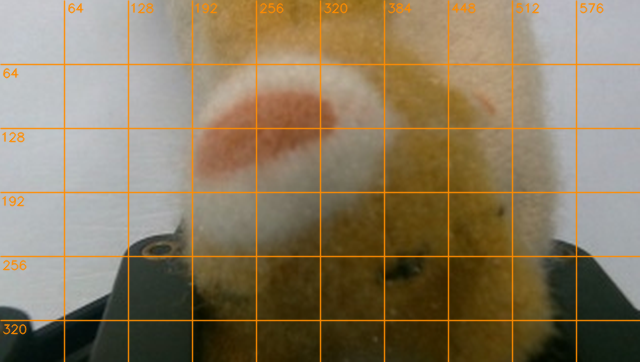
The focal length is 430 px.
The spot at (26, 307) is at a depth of 10.6 cm.
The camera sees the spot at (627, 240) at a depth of 11.6 cm.
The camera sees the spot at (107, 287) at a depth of 10.8 cm.
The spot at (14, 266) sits 10.8 cm from the camera.
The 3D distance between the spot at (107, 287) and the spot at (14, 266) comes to 2.6 cm.
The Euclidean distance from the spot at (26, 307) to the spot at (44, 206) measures 2.6 cm.
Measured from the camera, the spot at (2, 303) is 10.5 cm away.
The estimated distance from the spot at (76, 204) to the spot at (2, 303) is 3.0 cm.
